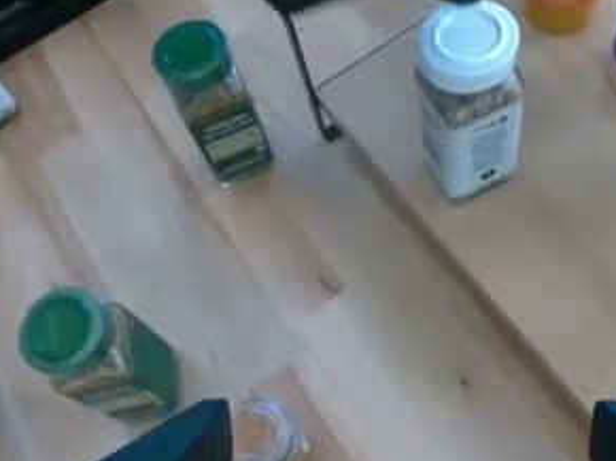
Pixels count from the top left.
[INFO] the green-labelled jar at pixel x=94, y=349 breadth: 6 cm
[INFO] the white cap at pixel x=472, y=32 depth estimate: 31 cm
